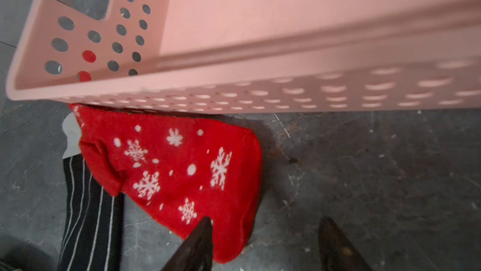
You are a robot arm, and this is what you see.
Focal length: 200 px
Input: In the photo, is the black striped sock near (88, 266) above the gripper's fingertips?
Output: No
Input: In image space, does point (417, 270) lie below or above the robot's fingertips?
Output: Below
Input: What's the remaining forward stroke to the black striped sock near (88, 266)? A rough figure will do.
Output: 3 cm
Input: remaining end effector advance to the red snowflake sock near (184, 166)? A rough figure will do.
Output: 5 cm
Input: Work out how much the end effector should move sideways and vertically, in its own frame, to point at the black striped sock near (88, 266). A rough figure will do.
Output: Left: 14 cm; down: 9 cm
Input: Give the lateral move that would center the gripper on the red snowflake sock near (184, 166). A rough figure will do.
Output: Left: 6 cm
